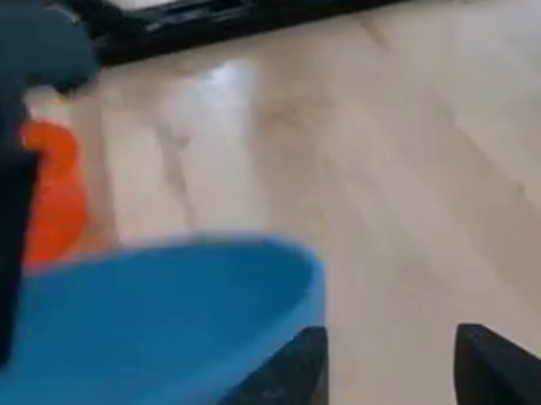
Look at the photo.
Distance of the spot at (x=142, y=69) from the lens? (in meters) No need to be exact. Approximately 0.56 m
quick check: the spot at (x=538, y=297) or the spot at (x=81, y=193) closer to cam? The spot at (x=538, y=297)
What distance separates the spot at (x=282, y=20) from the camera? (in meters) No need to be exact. Approximately 0.58 m
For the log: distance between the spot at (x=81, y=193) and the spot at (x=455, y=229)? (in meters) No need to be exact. Approximately 0.22 m
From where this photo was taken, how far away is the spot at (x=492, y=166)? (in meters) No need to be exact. Approximately 0.38 m
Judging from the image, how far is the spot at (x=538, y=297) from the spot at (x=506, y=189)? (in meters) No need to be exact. Approximately 0.09 m
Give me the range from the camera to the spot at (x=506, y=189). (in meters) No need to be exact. Approximately 0.36 m
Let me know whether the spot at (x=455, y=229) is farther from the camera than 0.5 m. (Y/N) N
